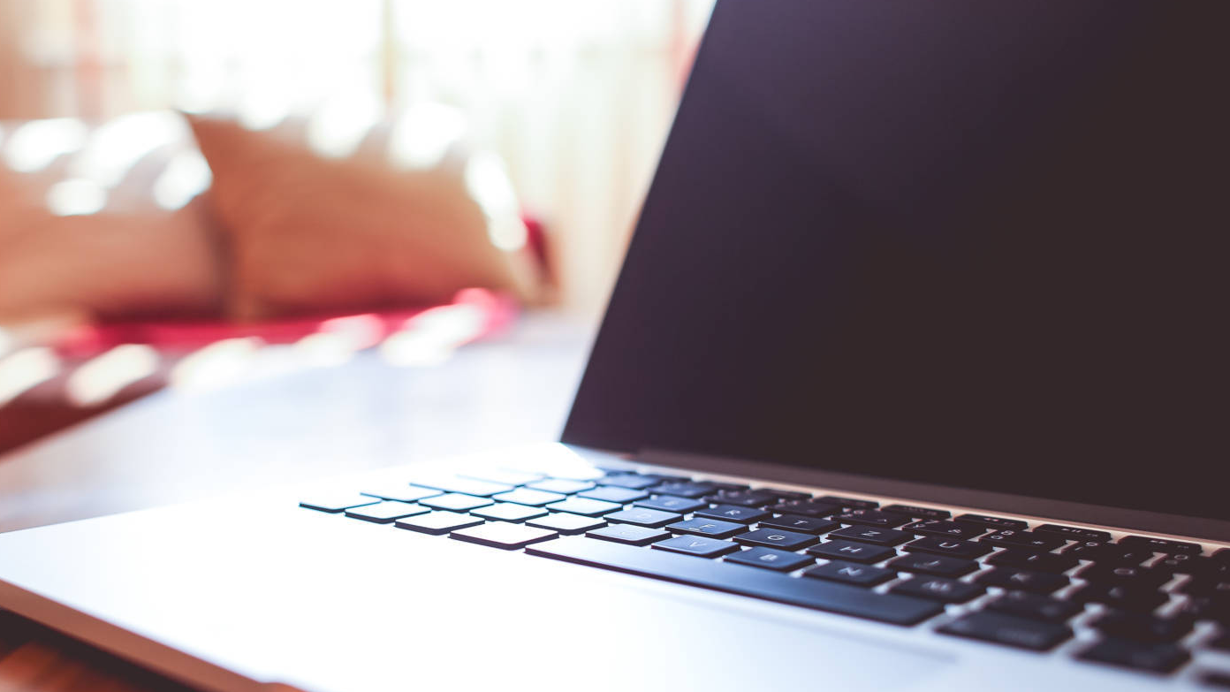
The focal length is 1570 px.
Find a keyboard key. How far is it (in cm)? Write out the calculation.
Location: (742, 579)
Opposite edges: (532, 547), (939, 611)
Span in pixels = √((939 - 532)² + (611 - 547)²) = 412 px
Real span ≈ 7.6 cm
Depth = focal length · real span / span in pixels = 1570 · 7.6 / 412 = 29.0 cm
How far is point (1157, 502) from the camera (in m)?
0.323
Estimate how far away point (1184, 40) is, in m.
0.336
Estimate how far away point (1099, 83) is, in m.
0.343
